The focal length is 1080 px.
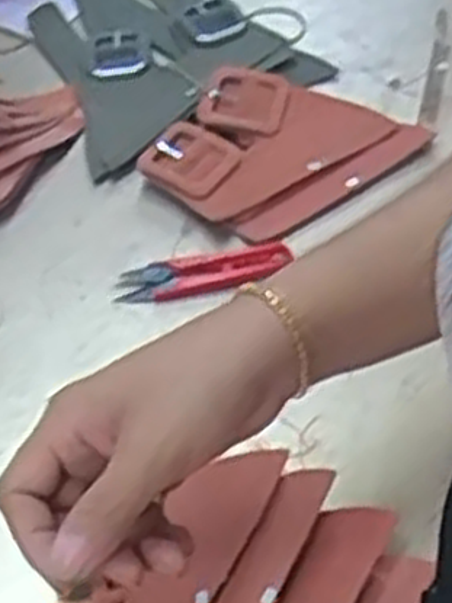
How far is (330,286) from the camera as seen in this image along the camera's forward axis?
1.396 ft

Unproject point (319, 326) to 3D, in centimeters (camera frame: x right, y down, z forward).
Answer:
(3.6, 1.0, 41.8)

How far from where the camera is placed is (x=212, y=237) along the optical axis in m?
0.636

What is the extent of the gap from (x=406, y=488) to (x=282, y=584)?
0.315 feet

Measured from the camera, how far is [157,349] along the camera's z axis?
0.420 metres

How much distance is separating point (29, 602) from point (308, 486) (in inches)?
5.49

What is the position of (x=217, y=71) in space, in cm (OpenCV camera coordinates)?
(-0.6, -14.9, 70.7)

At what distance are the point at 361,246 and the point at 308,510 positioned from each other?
0.128 m

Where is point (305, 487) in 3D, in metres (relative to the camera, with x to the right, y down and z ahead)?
(0.037, 0.085, 0.494)

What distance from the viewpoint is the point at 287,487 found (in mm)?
496

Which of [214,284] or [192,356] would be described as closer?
[192,356]

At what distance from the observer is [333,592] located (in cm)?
47.7

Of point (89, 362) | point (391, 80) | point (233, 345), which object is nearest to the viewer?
point (233, 345)

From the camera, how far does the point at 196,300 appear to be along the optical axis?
609 millimetres

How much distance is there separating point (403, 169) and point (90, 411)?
32.9 centimetres

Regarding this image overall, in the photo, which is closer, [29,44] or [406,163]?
[406,163]

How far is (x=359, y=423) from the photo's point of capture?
55.8 cm

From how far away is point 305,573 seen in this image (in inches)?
18.81

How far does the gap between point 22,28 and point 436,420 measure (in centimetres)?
41.1

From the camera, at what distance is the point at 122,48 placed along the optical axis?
28.94 inches

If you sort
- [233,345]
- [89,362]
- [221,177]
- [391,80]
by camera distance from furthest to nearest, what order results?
1. [391,80]
2. [221,177]
3. [89,362]
4. [233,345]

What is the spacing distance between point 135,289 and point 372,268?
0.212 metres

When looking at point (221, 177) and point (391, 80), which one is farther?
point (391, 80)
